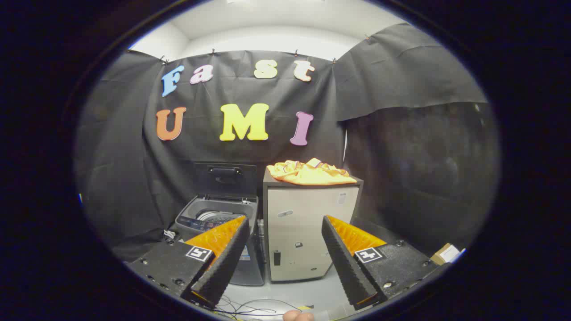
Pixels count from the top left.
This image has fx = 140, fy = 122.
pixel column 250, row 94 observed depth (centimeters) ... 94.6
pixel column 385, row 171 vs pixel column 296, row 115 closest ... pixel column 385, row 171
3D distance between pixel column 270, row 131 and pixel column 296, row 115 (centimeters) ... 24.7
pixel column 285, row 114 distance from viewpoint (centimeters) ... 102.8
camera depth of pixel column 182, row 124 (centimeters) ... 87.2
